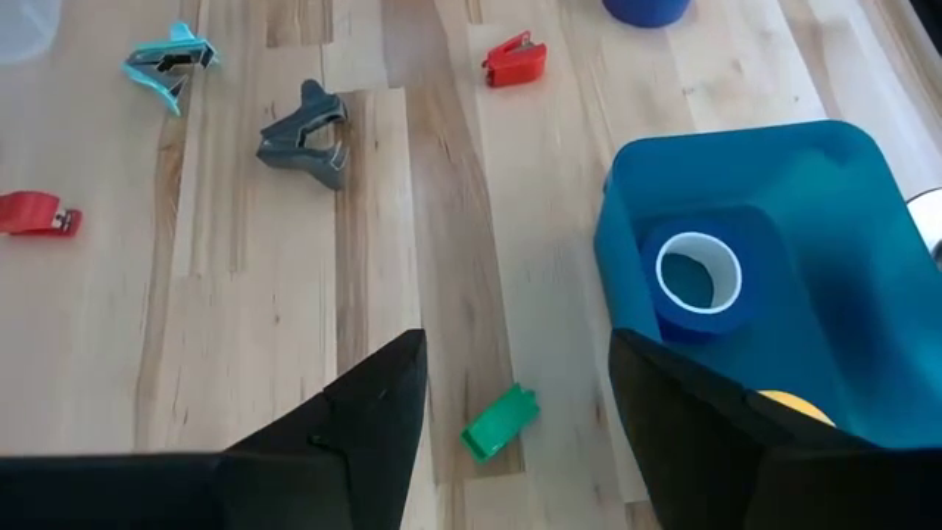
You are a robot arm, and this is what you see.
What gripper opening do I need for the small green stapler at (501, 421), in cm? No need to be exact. 2 centimetres.
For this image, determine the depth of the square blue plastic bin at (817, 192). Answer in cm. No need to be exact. 25 centimetres.
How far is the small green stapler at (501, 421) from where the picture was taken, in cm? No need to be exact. 22 centimetres.
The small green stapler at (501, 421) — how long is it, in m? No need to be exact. 0.04 metres.
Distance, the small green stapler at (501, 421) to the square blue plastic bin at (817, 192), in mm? 202 millimetres.
